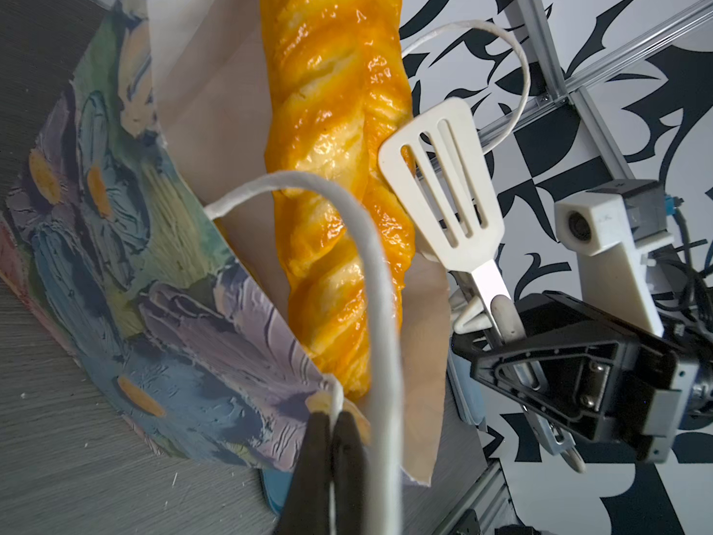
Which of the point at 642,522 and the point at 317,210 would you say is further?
the point at 642,522

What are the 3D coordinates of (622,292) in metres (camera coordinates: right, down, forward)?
(0.163, 0.014, 0.223)

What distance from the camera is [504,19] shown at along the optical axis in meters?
0.607

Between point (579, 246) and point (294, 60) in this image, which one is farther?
point (579, 246)

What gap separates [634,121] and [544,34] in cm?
28.5

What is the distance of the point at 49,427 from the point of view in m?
0.225

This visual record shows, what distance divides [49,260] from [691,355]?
362 mm

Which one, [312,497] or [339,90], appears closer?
[312,497]

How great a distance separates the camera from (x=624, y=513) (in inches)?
29.77

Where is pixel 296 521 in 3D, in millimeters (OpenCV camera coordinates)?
(-12, 44, 61)

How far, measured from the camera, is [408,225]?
16.9 centimetres

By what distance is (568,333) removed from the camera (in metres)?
0.212

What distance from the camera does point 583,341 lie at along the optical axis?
20.5cm

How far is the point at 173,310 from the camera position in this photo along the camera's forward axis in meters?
0.129

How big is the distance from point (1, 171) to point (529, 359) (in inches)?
16.65

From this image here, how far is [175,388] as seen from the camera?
0.172m

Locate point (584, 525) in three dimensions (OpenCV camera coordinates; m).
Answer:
(0.491, 0.525, 0.794)

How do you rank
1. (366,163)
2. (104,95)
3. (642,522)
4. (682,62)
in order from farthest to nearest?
(642,522) > (682,62) > (366,163) > (104,95)

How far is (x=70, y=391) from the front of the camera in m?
0.240

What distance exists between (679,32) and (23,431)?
1121 millimetres

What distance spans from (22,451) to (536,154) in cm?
98.9

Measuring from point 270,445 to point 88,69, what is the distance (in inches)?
6.77

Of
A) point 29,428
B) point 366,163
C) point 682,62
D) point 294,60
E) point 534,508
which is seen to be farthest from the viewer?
point 534,508
